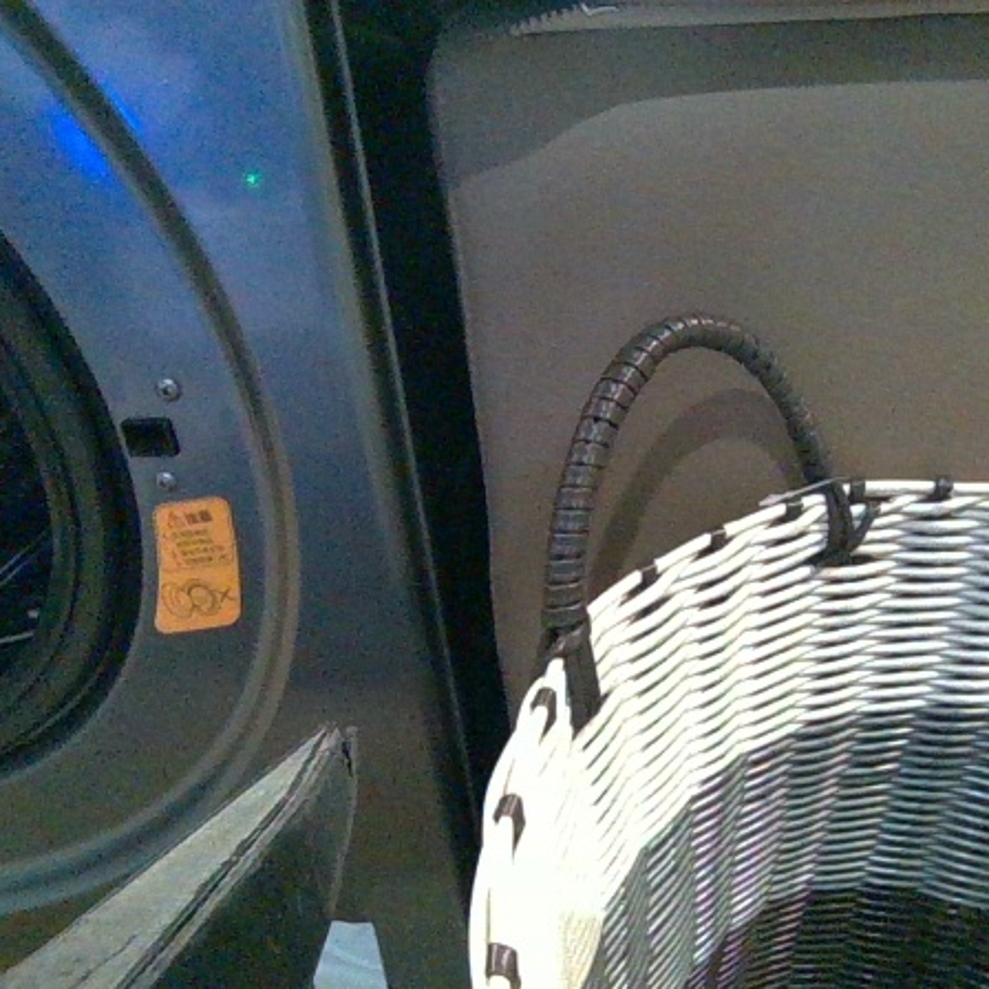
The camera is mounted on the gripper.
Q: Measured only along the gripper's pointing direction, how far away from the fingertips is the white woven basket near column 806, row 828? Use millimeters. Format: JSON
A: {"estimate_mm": 227}
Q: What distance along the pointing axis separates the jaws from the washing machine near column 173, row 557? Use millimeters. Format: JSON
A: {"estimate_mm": 224}
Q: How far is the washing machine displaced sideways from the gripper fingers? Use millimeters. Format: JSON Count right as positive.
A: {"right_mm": -188}
